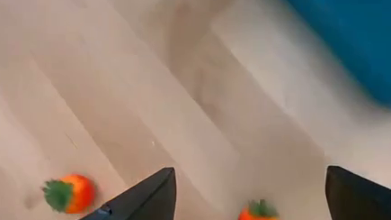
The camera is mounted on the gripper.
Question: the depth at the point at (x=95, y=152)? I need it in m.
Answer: 0.268 metres

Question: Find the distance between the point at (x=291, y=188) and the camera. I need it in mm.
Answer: 210 millimetres

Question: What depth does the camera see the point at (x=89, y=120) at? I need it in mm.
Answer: 274 millimetres

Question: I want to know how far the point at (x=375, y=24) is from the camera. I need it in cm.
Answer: 20.4 centimetres

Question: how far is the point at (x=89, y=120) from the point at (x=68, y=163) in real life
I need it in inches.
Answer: 1.8 inches

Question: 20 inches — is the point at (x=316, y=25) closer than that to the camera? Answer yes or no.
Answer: yes

